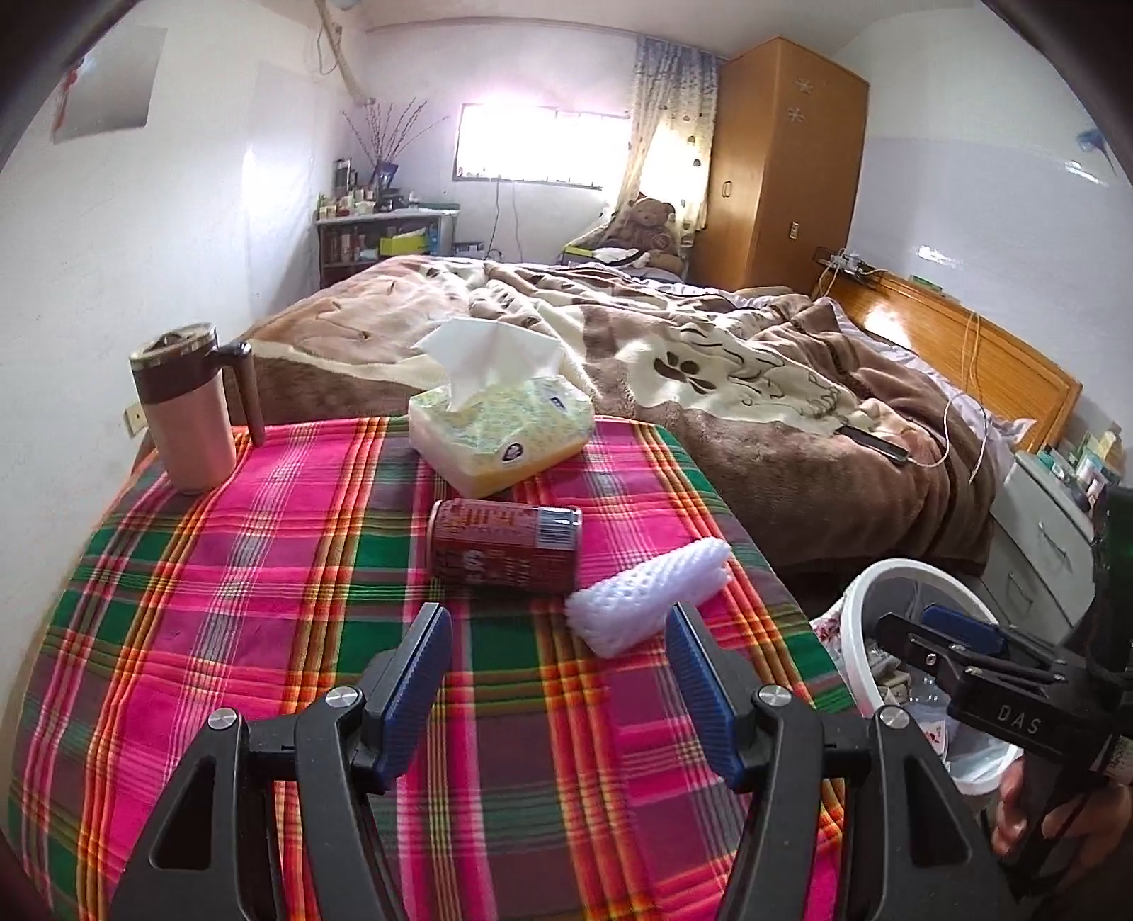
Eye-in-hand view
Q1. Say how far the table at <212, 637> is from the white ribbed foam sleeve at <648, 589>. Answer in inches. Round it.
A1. Roughly 10 in.

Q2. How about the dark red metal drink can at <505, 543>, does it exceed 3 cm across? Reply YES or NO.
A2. YES.

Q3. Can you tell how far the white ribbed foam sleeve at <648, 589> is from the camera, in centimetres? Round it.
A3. Roughly 23 cm.

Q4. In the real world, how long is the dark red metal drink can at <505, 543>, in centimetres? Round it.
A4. Roughly 8 cm.

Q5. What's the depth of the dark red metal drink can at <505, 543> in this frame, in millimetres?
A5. Roughly 232 mm.

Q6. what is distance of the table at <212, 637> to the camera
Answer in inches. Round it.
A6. Roughly 7 in.

